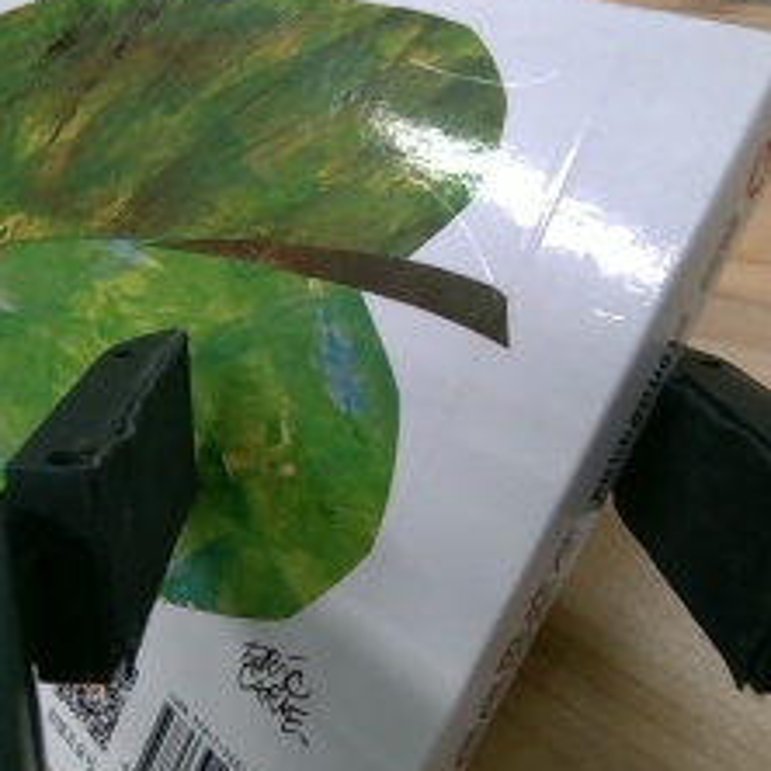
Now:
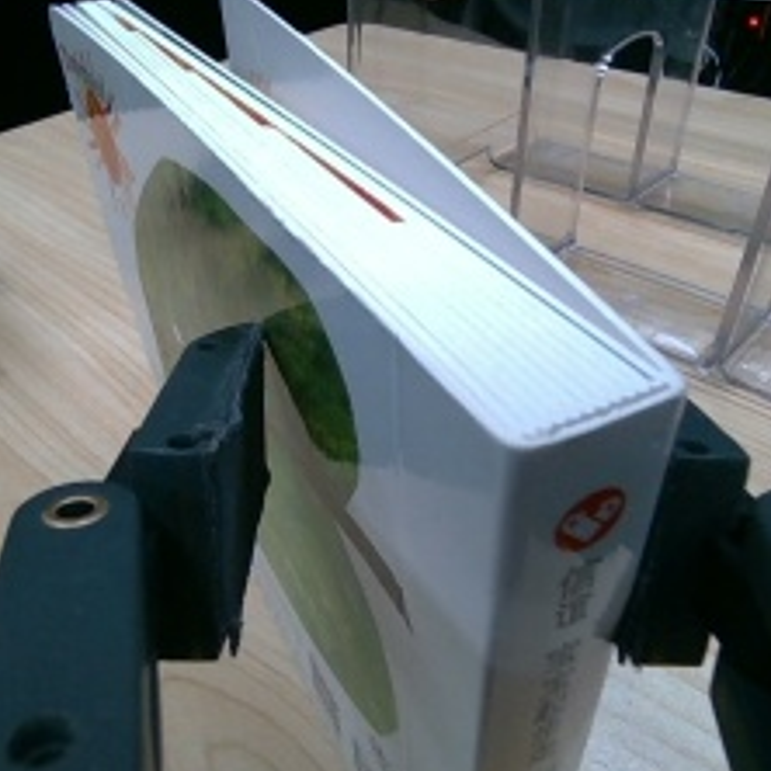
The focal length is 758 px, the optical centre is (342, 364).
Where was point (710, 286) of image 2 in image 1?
out of view
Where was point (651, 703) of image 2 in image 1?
hidden
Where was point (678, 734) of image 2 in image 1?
hidden
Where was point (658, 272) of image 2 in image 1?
out of view
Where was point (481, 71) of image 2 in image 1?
out of view
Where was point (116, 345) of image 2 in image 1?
hidden
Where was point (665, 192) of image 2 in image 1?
out of view
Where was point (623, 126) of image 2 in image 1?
out of view
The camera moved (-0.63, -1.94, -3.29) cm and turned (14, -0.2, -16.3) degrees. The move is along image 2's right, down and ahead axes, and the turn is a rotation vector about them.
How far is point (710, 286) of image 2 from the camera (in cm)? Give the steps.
Match in image 1: out of view, so can't triangulate
Estimated depth ~ 29.1 cm
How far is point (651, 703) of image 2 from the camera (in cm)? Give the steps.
Match in image 1: hidden, so can't triangulate
Estimated depth ~ 16.4 cm
